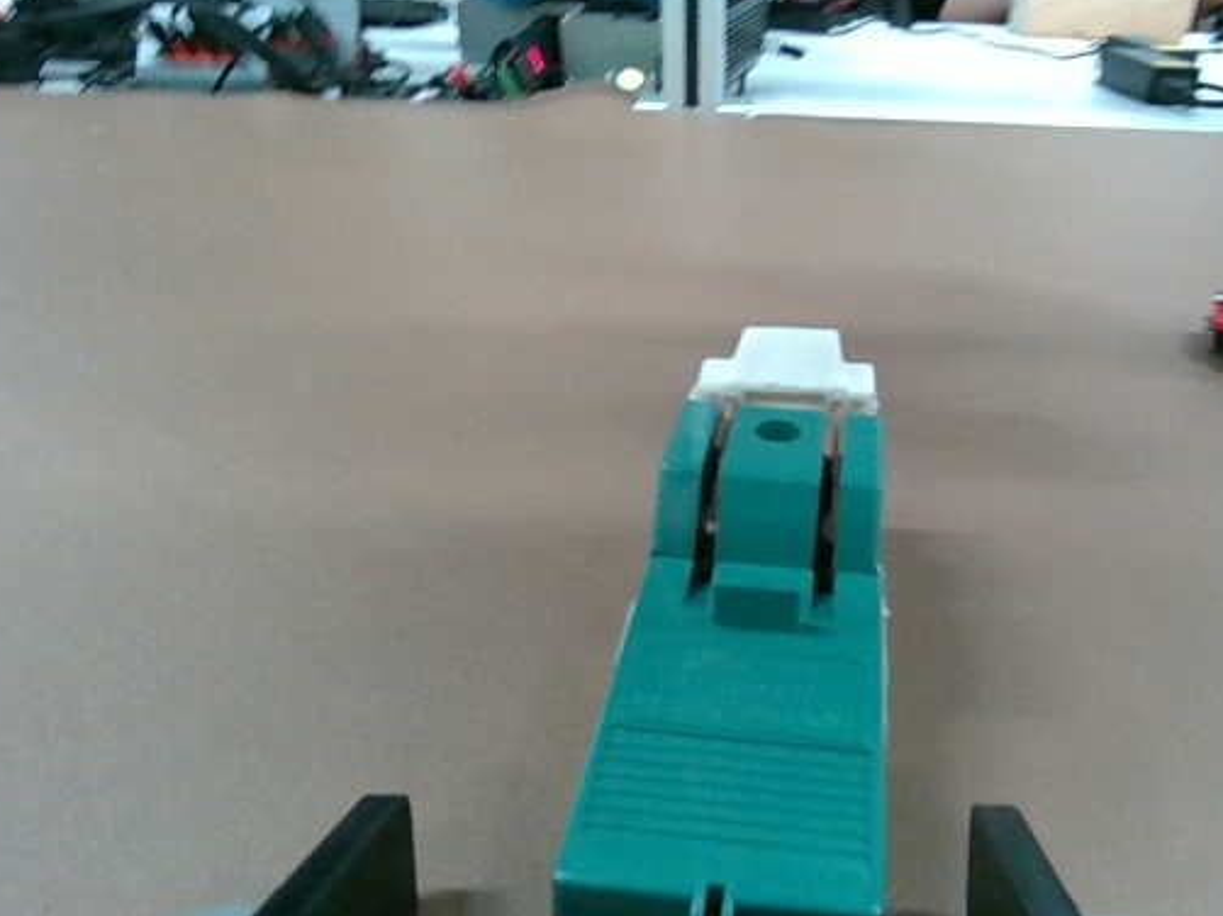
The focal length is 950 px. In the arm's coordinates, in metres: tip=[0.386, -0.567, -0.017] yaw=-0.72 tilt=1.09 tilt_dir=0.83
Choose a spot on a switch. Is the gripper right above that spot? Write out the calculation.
Switch: pixel (756, 710)
Going straight down, the gripper lands at: (688, 857)
Error right in the image ≈ 0.010 m
Error up in the image ≈ -0.003 m
Image right, in the arm's axes = (cos(yaw), sin(yaw)) = (cos(-0.72), sin(-0.72)) = (0.752, -0.659)
Image up, in the arm's axes = (-sin(yaw), cos(yaw)) = (0.659, 0.752)
Move = error right × image right + error up × image up = 0.010 × (0.752, -0.659) + (-0.003) × (0.659, 0.752) = (0.006, -0.009) m
Goal = tip + move = (0.386, -0.567) + (0.006, -0.009) = (0.392, -0.576) m
Length of the move = √(0.006² + (-0.009)²) = 0.011 m
Lined up (within 0.02 m)? 0.011 < 0.02, so yes
